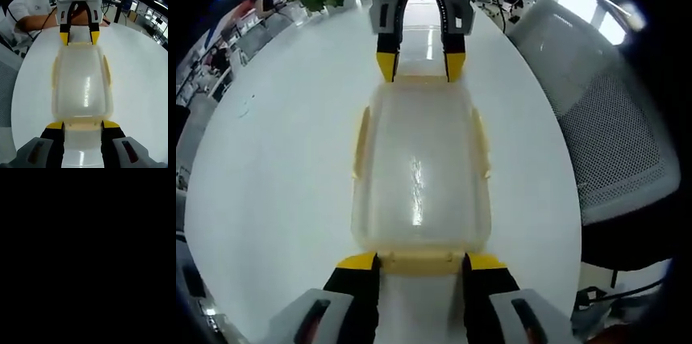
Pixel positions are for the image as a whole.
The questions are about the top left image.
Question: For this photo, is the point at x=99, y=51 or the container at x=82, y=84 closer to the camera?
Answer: The container at x=82, y=84

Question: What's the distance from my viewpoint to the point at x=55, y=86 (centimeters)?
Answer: Approximately 14.0 cm

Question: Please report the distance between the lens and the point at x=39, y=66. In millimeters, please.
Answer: Approximately 161 mm

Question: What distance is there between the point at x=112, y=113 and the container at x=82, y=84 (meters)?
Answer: Approximately 0.080 m

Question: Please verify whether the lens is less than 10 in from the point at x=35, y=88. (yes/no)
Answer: Yes

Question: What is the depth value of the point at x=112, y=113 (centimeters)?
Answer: Approximately 12.5 cm

